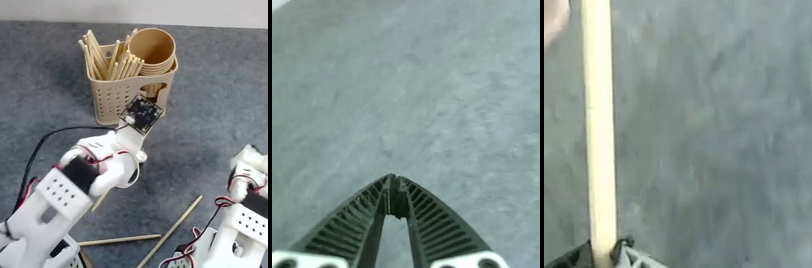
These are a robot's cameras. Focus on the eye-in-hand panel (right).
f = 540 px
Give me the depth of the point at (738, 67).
About 25.7 cm

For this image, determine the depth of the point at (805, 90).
About 25.5 cm

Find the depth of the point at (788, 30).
About 26.4 cm

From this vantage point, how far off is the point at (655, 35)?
About 26.2 cm

